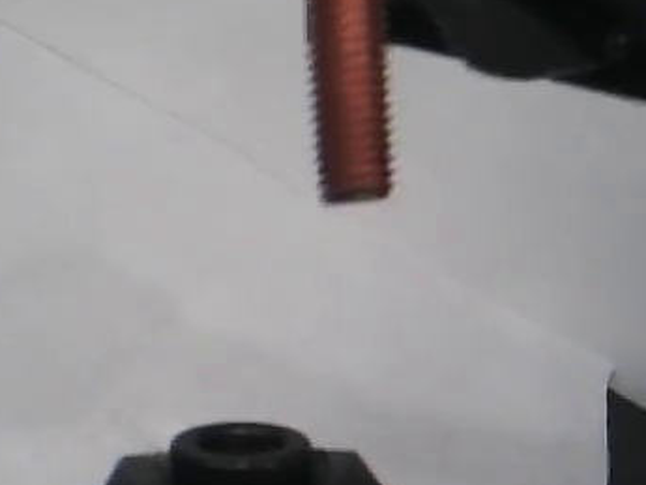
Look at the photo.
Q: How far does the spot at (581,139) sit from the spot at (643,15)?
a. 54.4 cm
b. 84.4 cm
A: a
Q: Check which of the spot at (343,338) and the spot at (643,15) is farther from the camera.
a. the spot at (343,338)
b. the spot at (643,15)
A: a
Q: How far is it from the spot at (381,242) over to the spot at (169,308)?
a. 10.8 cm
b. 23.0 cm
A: b
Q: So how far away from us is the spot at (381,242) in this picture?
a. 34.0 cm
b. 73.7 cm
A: b
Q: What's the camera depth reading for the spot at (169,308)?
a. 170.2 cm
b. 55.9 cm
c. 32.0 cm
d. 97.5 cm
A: b
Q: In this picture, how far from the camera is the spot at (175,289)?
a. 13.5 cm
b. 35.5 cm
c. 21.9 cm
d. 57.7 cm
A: d
